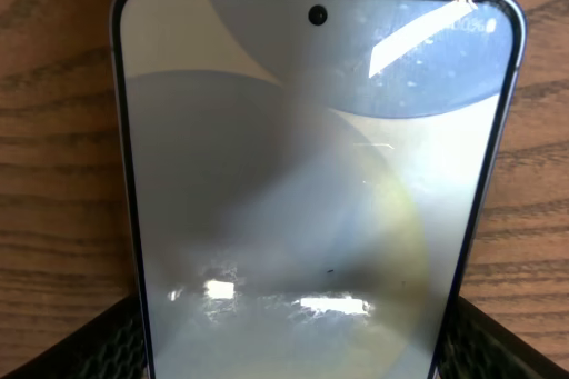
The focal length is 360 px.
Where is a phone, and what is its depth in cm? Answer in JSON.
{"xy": [312, 99], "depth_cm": 6.7}
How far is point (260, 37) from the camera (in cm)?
6.3
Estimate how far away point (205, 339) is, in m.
0.088
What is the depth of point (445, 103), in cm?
6.7
